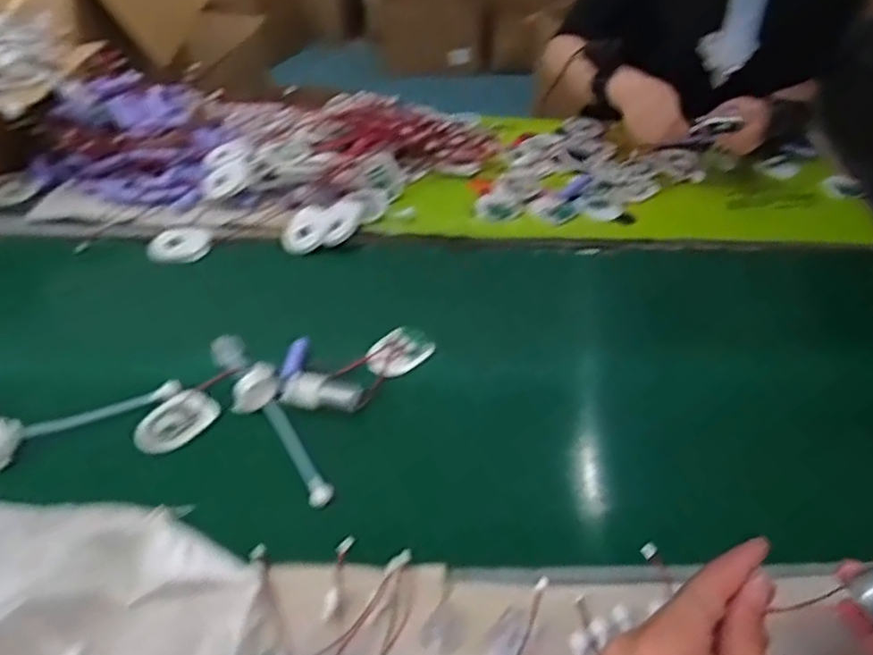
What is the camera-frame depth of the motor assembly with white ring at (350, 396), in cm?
63.0
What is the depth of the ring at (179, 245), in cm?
77.3
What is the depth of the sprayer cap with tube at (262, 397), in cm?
57.5
